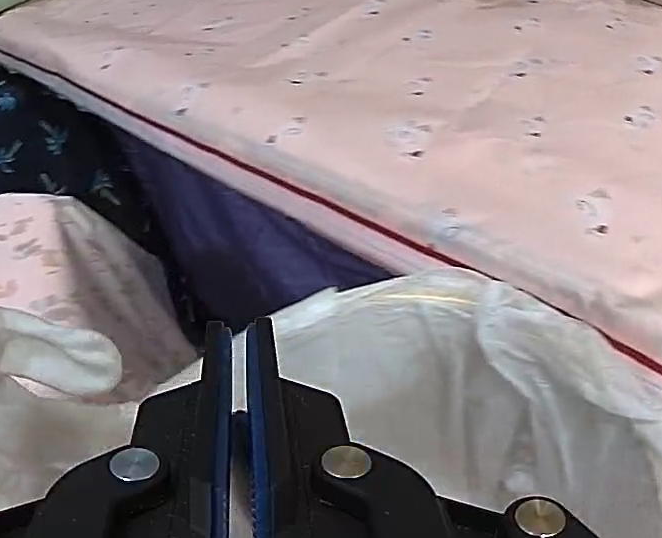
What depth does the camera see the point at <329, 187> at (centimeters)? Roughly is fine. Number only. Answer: 38
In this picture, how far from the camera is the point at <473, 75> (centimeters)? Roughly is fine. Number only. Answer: 45
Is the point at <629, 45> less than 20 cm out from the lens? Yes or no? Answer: no
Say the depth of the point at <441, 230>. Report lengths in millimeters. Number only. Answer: 330
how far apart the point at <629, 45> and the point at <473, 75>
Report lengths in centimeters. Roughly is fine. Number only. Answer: 15
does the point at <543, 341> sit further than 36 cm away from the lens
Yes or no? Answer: no
